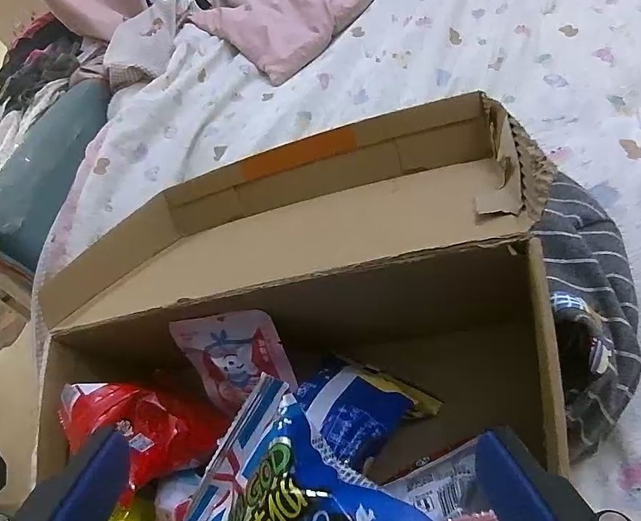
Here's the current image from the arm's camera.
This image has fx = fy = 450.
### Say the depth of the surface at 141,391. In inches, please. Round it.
9 inches

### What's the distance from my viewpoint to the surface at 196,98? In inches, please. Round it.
25 inches

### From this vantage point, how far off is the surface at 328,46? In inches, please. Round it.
27 inches

